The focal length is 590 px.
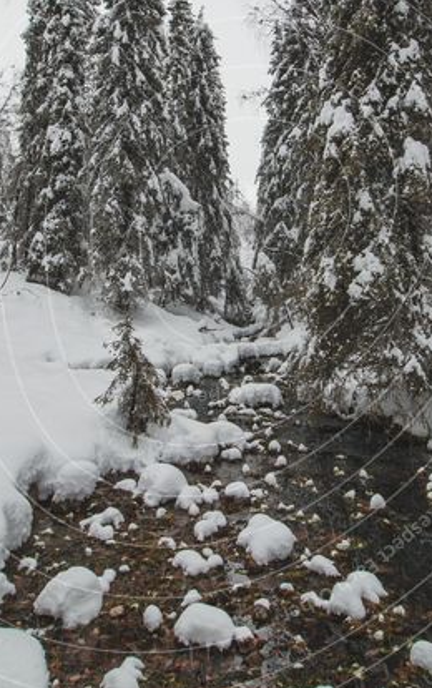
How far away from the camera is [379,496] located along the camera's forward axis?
885cm

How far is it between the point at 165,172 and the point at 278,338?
878 centimetres

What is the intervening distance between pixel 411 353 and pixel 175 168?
20695mm

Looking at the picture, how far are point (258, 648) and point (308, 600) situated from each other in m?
0.89

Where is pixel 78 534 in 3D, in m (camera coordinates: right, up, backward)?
(-1.73, -2.36, -8.10)

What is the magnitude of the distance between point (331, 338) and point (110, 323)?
13082 millimetres

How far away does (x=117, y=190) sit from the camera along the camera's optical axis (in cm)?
2161

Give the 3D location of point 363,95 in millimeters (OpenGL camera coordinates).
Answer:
(2735, 4640, -10357)

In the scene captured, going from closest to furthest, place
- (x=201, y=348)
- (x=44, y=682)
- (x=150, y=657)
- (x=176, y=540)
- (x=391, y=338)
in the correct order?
(x=44, y=682), (x=150, y=657), (x=176, y=540), (x=391, y=338), (x=201, y=348)

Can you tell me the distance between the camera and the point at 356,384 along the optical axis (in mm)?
11324

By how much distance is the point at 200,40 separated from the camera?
29.6 m

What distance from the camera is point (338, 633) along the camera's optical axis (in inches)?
233

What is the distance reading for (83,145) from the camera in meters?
23.0

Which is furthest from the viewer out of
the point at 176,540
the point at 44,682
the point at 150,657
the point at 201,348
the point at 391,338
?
the point at 201,348

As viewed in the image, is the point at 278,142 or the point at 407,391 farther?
the point at 278,142

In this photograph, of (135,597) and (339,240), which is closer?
(135,597)

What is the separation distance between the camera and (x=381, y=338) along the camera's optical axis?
10.5m

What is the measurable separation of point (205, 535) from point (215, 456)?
305cm

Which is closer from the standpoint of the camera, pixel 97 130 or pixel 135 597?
pixel 135 597

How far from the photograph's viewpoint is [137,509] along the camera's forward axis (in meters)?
8.92

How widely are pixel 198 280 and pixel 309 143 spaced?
61.6 ft

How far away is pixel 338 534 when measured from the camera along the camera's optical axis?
797 centimetres

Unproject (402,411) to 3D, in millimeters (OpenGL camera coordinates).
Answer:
(3546, -1188, -11250)
